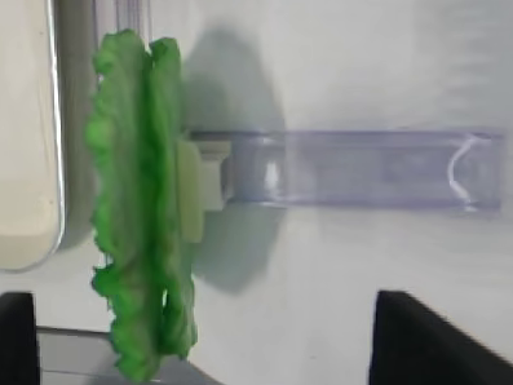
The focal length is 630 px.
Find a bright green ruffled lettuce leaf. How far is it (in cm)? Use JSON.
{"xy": [133, 125], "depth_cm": 18.6}
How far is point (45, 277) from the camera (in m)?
0.318
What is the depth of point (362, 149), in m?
0.272
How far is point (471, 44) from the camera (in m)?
0.254
